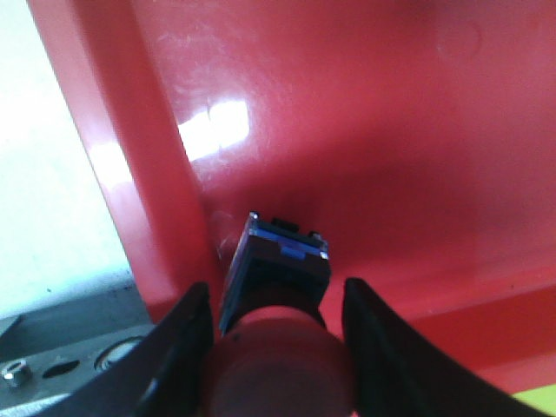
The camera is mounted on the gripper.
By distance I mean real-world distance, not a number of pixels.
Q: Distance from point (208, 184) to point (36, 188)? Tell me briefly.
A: Around 7.0 centimetres.
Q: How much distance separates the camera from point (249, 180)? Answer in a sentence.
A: I'd say 17.6 centimetres.
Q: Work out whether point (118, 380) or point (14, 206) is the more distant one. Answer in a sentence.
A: Point (14, 206), it's more distant.
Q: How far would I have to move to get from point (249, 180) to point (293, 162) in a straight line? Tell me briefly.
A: Around 1.9 centimetres, point to point.
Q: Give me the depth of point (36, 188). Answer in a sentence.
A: It's roughly 17.7 centimetres from the lens.
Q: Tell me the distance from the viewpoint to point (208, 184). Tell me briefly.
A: Maybe 17.5 centimetres.
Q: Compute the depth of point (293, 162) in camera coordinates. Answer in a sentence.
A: Point (293, 162) sits about 17.5 centimetres away.
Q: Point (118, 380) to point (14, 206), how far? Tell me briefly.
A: Best guess: 13.8 centimetres.
